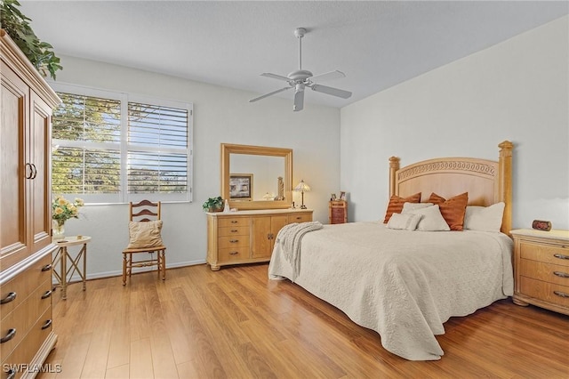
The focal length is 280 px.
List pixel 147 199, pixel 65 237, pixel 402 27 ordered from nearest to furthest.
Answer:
1. pixel 402 27
2. pixel 65 237
3. pixel 147 199

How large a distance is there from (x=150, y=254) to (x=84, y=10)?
3027 millimetres

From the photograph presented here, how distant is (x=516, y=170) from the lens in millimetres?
3199

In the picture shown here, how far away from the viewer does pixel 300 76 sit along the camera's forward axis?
2832mm

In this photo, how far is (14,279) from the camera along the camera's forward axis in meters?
1.45

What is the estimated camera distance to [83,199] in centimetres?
371

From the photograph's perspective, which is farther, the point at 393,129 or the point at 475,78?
the point at 393,129

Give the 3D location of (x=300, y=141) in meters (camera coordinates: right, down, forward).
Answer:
(0.30, -0.93, 5.41)

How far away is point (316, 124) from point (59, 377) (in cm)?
501

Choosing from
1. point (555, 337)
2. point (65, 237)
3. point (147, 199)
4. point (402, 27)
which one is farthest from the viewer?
point (147, 199)

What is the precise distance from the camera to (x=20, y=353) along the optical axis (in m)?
1.52

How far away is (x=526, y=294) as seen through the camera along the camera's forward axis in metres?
2.74

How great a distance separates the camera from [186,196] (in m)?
4.39

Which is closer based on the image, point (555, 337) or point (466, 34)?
point (555, 337)

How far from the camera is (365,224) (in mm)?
3828

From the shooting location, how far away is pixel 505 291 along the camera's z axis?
282cm

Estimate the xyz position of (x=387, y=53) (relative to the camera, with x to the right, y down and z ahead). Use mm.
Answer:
(1297, -1712, 3549)

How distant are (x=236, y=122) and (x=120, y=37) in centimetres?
200

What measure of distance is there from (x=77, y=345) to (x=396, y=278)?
2.42m

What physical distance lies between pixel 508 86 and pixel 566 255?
1.94 meters

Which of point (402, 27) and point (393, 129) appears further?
point (393, 129)

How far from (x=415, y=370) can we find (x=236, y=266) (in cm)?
300

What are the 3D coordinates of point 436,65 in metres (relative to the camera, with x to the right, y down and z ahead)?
(2.10, -1.72, 3.89)
